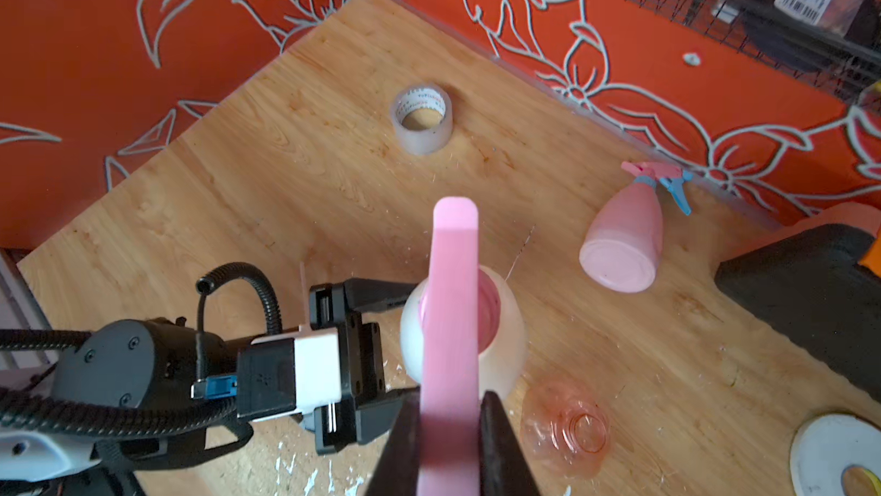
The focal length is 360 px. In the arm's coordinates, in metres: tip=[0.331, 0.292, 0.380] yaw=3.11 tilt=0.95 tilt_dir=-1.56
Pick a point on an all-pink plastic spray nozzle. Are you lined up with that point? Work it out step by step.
All-pink plastic spray nozzle: at (453, 282)
Spot straight below the gripper: (469, 412)
Error right in the picture: about 0.000 m
Error up in the picture: about 0.029 m
Picture right, in the arm's axes = (cos(yaw), sin(yaw)) = (cos(3.11), sin(3.11)) = (-1.000, 0.032)
Picture up, in the arm's axes = (-sin(yaw), cos(yaw)) = (-0.032, -1.000)
Move = error right * picture right + error up * picture up = 0.000 * (-1.000, 0.032) + 0.029 * (-0.032, -1.000) = (-0.001, -0.029) m
Target = tip + move = (0.331, 0.292) + (-0.001, -0.029) = (0.330, 0.263) m
Length of the move = sqrt((-0.001)^2 + (-0.029)^2) = 0.029 m
Lined up (within 0.02 m)? 0.029 >= 0.02, so no
